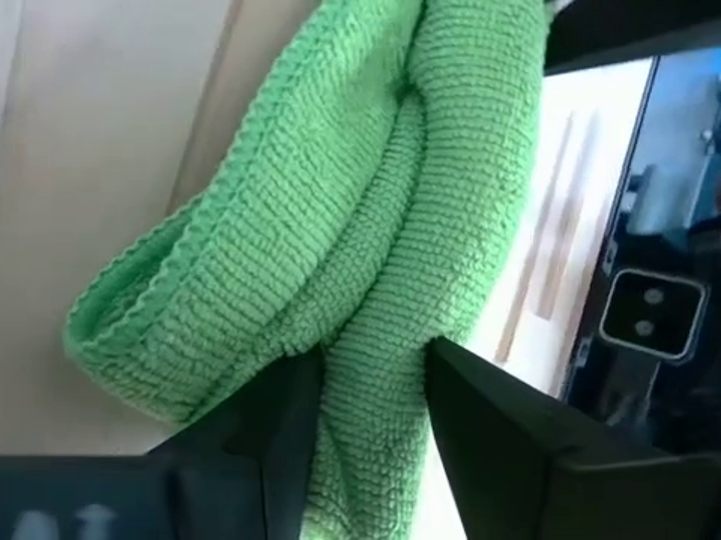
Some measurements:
Estimate how far the spot at (162, 299) lies from the spot at (466, 195) in the physical scene. Give it in cm. Just the number. 6.4
What depth does the camera see the spot at (162, 299) at in cm? Just the number. 7.9
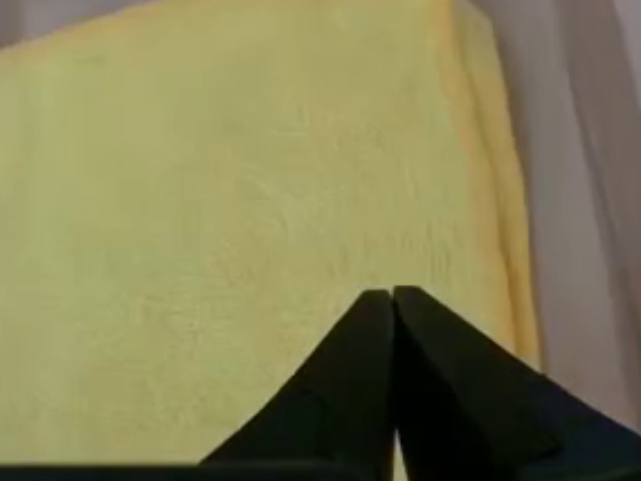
Estimate how far the spot at (417, 250) lies from the spot at (486, 25) in the physical scene. Give it in cm. Just the number. 6.2
What depth does the camera see the spot at (426, 225) at in cm? Just the number. 19.0
